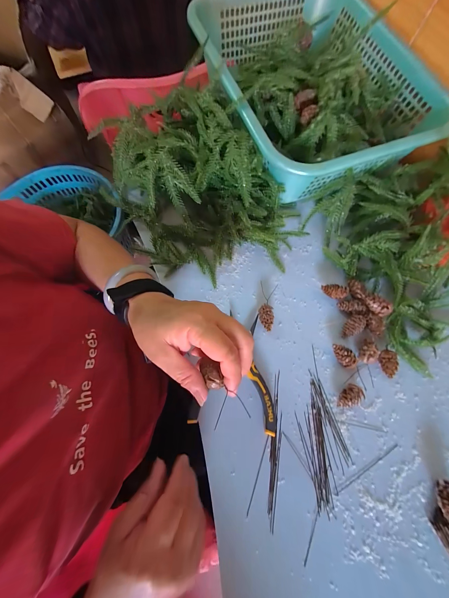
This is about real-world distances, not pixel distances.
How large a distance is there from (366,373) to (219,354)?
0.778 feet

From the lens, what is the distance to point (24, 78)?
79.5cm

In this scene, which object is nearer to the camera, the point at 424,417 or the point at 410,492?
the point at 410,492

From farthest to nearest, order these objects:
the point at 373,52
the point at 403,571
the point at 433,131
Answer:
1. the point at 373,52
2. the point at 433,131
3. the point at 403,571

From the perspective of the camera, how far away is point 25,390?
188 millimetres

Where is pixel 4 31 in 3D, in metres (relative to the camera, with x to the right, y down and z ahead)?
(-0.970, -1.179, 0.962)

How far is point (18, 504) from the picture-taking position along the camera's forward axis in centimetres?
17.2

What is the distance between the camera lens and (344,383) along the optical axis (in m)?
0.291

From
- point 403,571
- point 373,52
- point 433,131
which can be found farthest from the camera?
point 373,52

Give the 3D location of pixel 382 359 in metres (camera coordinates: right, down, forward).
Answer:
(0.208, 0.080, 0.287)

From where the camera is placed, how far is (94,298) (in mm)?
293

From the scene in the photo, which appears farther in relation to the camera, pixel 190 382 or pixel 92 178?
pixel 92 178

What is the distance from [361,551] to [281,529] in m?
0.086

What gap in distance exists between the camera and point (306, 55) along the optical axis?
357 mm

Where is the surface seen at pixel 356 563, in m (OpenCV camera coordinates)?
(0.141, 0.284, 0.234)

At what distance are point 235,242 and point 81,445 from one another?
31.7 centimetres

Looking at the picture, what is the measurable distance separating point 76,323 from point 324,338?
32.1 centimetres

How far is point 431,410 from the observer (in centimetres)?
28.3

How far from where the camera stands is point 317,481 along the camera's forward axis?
0.843ft

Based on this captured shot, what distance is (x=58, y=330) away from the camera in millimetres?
230

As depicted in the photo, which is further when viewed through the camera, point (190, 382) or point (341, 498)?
point (341, 498)

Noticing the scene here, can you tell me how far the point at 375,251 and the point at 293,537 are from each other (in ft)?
1.211

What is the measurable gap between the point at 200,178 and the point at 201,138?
0.204 feet
